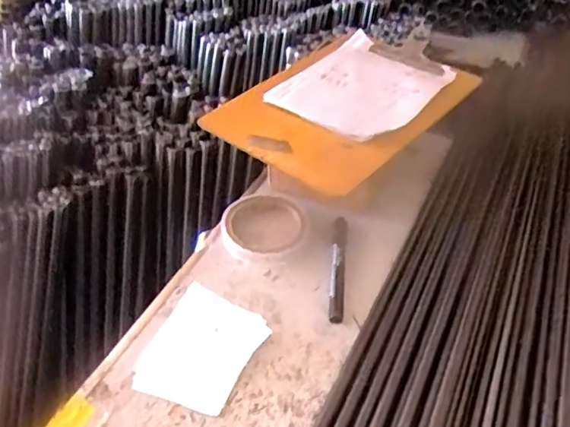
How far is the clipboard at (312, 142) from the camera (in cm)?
63.7
